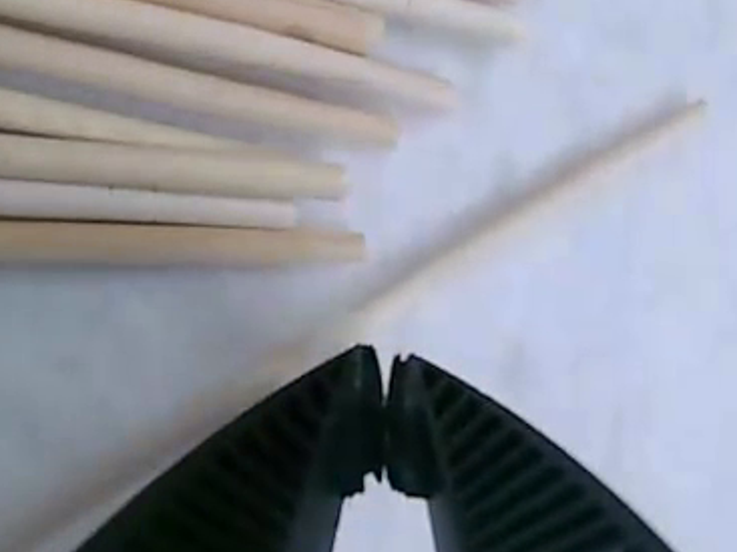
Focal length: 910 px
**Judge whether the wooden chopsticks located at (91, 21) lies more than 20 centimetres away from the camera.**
no

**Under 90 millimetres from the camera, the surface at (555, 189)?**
no

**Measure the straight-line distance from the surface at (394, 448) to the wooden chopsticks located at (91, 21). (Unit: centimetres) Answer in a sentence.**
As the crow flies, the surface at (394, 448) to the wooden chopsticks located at (91, 21) is 8.6 centimetres.

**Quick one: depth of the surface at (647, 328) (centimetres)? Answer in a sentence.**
The camera sees the surface at (647, 328) at a depth of 18.7 centimetres.

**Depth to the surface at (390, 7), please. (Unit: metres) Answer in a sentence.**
Relative to the camera, the surface at (390, 7) sits at a depth of 0.170 metres.

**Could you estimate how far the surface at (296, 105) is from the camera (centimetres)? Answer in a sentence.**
The surface at (296, 105) appears at a camera distance of 16.3 centimetres.

